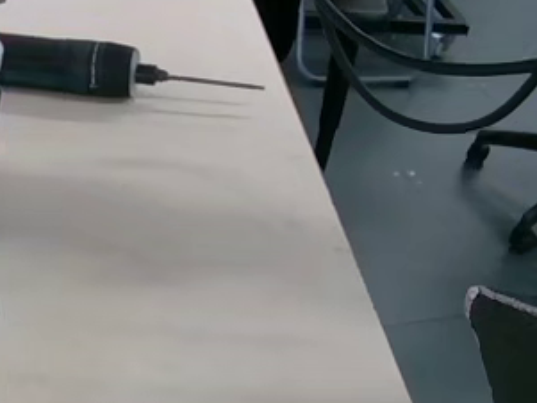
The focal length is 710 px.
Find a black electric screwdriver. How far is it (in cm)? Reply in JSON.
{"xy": [82, 68], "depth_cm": 50.3}
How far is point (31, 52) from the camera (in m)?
0.504
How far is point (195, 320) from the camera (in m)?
0.364
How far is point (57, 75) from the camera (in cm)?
50.5
